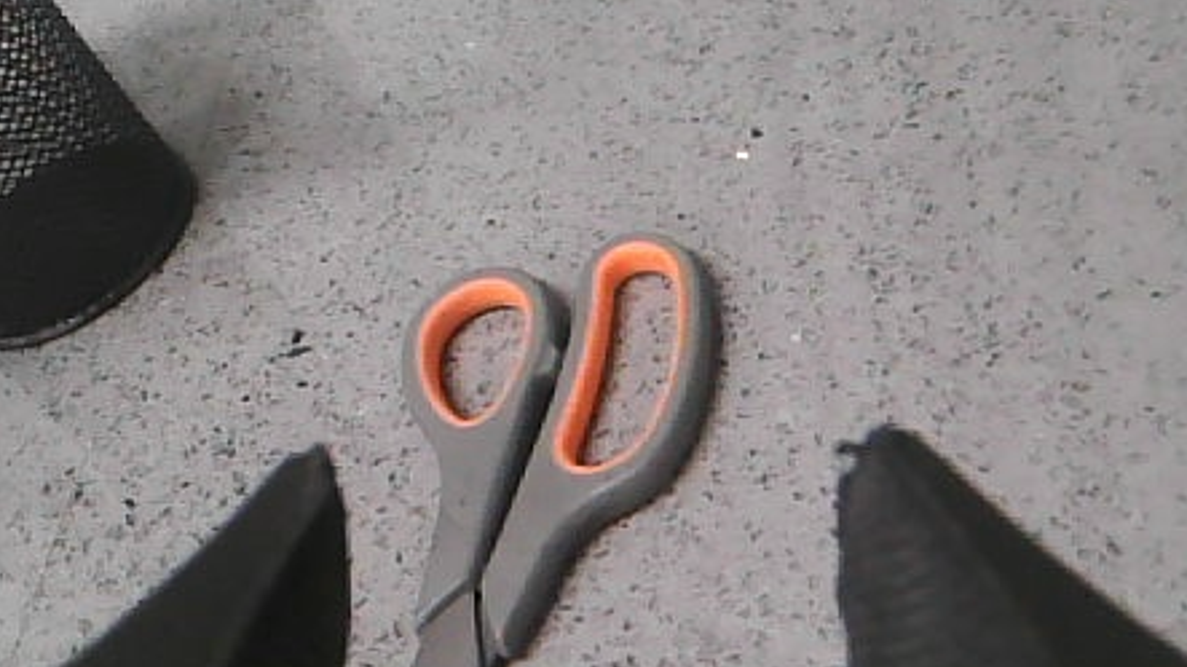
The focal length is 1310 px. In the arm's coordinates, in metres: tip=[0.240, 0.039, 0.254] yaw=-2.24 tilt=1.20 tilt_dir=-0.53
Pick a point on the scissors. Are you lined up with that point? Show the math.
Scissors: at (526, 491)
Where the gripper would land if it went straight down: below the image
Gap right in the image ≈ -0.061 m
Gap up in the image ≈ 0.095 m
Image right, in the arm's axes = (cos(yaw), sin(yaw)) = (cos(-2.24), sin(-2.24)) = (-0.620, -0.784)
Image up, in the arm's axes = (-sin(yaw), cos(yaw)) = (0.784, -0.620)
Move = gap right × image right + gap up × image up = -0.061 × (-0.620, -0.784) + 0.095 × (0.784, -0.620) = (0.112, -0.011) m
Target = tip + move = (0.240, 0.039) + (0.112, -0.011) = (0.352, 0.028) m
Distance to move = √(0.112² + (-0.011)²) = 0.113 m
Lined up (within 0.02 m)? 0.113 ≥ 0.02, so no
